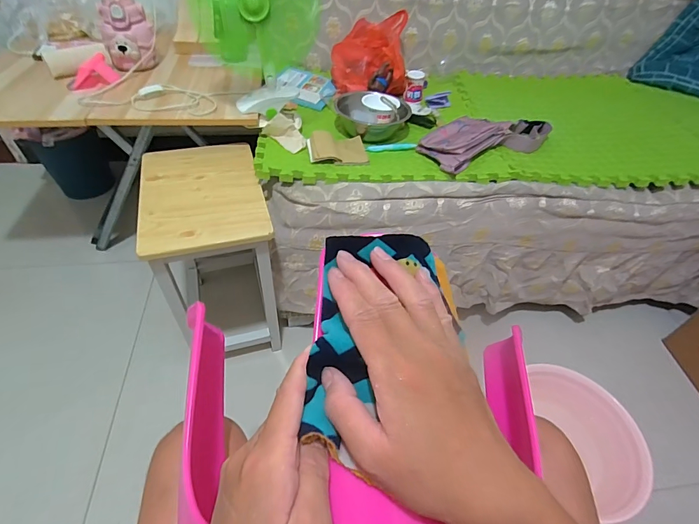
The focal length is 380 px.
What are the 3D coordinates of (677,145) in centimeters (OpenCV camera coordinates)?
(94.9, -33.9, 110.2)

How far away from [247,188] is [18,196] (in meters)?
1.39

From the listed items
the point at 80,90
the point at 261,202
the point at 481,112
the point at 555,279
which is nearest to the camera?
the point at 261,202

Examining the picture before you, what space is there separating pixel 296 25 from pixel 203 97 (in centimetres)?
43.5

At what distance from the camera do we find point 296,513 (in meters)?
0.18

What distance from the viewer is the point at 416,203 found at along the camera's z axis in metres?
0.82

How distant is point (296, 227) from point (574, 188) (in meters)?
0.64

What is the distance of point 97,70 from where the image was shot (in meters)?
0.89

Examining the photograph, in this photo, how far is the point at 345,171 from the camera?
0.82 meters

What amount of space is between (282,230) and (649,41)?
1.55m

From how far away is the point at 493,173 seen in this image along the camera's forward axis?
86.5 cm

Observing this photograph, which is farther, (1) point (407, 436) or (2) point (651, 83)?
(2) point (651, 83)

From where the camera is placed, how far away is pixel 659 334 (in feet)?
3.83

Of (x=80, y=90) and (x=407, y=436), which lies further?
(x=80, y=90)

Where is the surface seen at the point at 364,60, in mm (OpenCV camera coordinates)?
(42, -568, 1066)

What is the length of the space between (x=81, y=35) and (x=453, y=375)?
56.94 inches

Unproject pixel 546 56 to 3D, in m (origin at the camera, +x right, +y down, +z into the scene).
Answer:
(0.695, -0.727, 1.342)

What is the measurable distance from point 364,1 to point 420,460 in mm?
1290

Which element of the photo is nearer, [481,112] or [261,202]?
[261,202]

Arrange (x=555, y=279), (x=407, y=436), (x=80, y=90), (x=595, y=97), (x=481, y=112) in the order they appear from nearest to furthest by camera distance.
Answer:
(x=407, y=436), (x=80, y=90), (x=555, y=279), (x=481, y=112), (x=595, y=97)

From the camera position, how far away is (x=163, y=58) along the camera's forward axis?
1.05 metres

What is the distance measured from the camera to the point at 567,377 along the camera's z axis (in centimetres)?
96.5

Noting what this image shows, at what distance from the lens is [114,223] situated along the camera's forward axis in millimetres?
1172
